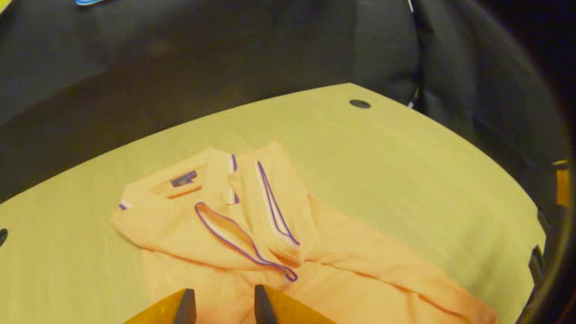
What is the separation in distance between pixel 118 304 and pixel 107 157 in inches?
13.90

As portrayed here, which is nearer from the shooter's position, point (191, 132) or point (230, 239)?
point (230, 239)

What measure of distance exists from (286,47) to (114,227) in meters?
0.56

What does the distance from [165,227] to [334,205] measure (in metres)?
0.21

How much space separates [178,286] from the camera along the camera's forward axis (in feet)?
0.57

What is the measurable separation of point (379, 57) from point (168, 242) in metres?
0.79

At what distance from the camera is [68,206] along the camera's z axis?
25.7cm

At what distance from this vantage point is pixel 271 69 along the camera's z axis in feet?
1.76

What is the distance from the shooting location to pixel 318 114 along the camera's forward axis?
50.5cm

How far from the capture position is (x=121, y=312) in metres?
0.14

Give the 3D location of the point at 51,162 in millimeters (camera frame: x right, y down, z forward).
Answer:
(-489, -22, 311)

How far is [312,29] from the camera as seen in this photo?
1.686 ft

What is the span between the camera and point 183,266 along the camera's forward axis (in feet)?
0.64

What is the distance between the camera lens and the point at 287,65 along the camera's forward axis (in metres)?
0.56

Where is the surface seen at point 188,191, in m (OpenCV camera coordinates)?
(-0.132, 0.043, 0.289)

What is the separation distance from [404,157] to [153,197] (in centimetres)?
40.5

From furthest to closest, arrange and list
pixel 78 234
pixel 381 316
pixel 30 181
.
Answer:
pixel 30 181 > pixel 78 234 > pixel 381 316

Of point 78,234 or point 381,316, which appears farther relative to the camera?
point 78,234

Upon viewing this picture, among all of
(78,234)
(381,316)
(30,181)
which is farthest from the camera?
(30,181)

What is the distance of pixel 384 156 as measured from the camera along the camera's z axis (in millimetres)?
381

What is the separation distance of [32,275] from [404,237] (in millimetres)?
504

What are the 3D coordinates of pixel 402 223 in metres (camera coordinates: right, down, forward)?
(0.150, 0.078, 0.265)

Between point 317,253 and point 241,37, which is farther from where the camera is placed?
point 241,37
